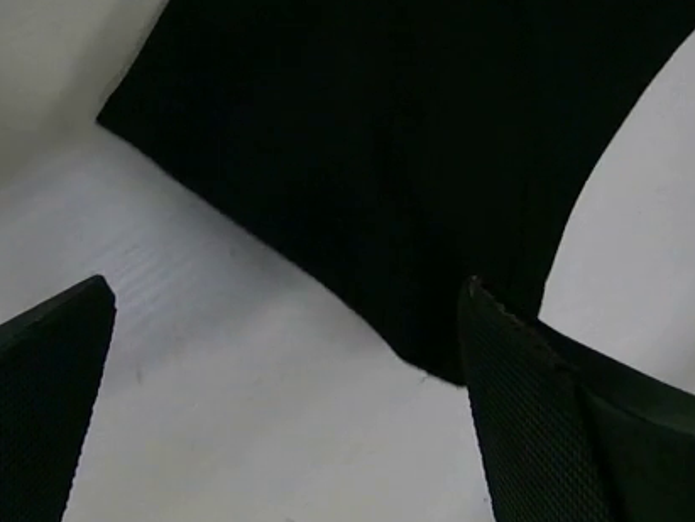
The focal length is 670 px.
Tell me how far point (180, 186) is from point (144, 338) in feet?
0.16

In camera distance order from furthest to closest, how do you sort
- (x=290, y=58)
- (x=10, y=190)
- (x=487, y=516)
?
(x=487, y=516)
(x=290, y=58)
(x=10, y=190)

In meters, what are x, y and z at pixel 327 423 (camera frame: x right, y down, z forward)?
(-0.008, 0.063, 0.265)

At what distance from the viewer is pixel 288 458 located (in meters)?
0.26

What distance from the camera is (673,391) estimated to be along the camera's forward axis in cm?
8.9

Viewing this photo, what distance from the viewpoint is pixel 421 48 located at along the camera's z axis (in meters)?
0.22

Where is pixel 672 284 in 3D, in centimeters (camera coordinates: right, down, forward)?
(18.0, 1.3, 38.1)

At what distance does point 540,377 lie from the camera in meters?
0.10

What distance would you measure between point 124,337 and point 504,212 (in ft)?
0.51

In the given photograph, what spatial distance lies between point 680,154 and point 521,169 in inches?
5.00

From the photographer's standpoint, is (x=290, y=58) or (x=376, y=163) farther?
(x=376, y=163)

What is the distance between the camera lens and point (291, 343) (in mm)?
242

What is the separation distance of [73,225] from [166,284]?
3.5 cm

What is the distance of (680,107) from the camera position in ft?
1.08

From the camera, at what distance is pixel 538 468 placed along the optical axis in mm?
103

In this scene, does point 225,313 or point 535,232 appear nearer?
point 225,313

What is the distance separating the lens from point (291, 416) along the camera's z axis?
25.4 centimetres

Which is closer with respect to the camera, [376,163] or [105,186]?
[105,186]

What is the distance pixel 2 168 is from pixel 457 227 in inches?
6.38

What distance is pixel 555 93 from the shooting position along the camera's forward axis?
26.4 cm

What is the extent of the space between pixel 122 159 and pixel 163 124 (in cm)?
1.6

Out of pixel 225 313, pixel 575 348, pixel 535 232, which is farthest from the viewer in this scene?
pixel 535 232

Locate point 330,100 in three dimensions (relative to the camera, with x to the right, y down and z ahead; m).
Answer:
(-0.005, -0.051, 0.208)
